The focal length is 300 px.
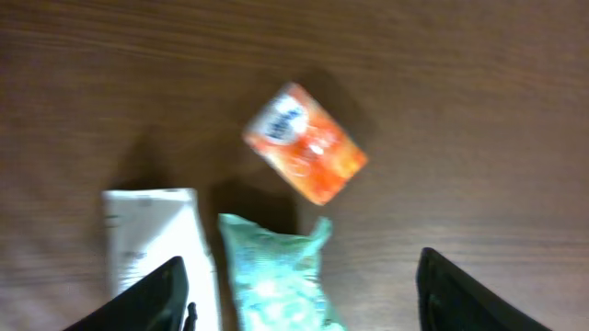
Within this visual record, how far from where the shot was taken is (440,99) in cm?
25.3

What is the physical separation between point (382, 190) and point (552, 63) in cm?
19.8

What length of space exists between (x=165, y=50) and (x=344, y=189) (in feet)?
0.556

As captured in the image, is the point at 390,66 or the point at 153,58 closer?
the point at 153,58

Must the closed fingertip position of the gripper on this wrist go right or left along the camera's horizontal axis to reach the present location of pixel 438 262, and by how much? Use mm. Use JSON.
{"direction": "right", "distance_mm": 39}

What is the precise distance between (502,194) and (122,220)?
0.320 m

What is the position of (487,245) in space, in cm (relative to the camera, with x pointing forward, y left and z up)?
(28.4, -18.4, -7.6)

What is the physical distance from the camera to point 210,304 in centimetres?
20.5

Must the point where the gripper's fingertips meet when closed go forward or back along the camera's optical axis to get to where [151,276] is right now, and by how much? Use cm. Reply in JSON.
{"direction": "back", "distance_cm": 1.8}

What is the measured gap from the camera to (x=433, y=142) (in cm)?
25.7

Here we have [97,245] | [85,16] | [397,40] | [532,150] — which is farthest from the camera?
[532,150]

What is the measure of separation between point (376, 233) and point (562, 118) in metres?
0.212

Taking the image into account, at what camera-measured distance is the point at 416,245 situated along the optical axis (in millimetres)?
268

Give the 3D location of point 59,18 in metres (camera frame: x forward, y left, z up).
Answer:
(0.191, 0.152, 0.095)

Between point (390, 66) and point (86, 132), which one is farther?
point (390, 66)

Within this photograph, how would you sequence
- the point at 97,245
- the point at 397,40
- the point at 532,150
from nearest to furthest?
the point at 97,245 → the point at 397,40 → the point at 532,150

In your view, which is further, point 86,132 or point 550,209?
point 550,209

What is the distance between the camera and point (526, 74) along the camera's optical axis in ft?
0.873

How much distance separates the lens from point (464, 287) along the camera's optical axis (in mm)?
67

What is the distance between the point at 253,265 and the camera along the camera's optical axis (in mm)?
197

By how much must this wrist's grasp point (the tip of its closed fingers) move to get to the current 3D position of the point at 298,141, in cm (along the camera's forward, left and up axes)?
(11.1, -0.3, 5.1)

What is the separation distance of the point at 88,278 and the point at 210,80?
16.9cm

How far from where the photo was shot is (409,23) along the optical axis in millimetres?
238

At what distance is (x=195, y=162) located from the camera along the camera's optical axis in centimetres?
22.0

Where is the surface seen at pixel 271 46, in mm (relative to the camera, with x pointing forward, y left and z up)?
(219, 17, 88)

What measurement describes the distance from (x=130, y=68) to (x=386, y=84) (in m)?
0.191

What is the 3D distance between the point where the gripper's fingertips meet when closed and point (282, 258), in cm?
10.3
